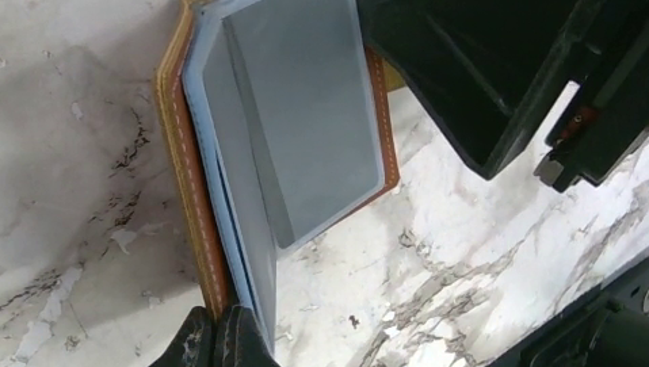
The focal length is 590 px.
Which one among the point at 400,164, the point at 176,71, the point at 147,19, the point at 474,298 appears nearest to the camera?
the point at 176,71

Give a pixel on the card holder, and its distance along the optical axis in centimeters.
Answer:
[289, 90], 19.3 centimeters

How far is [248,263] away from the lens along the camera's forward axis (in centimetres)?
13.8

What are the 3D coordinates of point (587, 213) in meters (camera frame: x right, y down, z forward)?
(0.178, 0.022, 0.423)

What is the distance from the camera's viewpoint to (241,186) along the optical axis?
0.147 metres

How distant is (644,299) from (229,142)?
19.90 inches

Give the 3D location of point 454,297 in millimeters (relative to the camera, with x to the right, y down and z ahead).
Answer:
(72, 64, 335)

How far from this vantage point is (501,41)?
0.602ft

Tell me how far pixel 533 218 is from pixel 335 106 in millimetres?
209

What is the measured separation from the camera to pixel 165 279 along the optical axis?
199mm

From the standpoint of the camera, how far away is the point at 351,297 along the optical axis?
0.894ft

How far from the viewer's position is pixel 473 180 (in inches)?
12.44

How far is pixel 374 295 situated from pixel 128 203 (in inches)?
5.62

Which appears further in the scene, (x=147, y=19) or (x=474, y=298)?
(x=474, y=298)

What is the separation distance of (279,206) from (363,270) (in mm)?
87

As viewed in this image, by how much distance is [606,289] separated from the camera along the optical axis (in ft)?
1.591

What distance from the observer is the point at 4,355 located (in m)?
0.164

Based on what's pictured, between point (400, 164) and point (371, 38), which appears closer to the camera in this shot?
point (371, 38)
